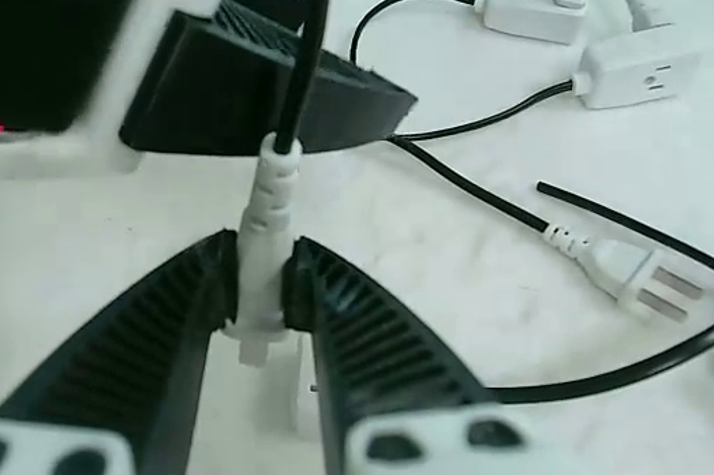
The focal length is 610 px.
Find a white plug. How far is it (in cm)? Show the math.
Position in the image: (269, 179)
Edge pixels: (236, 246), (291, 253)
Span in the image = sqrt((291 - 236)**2 + (253 - 246)**2) = 55 px
Physical span ~ 1.1 cm
Distance = focal length * physical span / span in the image = 610 * 1.1 / 55 = 12.2 cm
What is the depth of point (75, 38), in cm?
8.4
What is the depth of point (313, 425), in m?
0.20
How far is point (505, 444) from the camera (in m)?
0.07
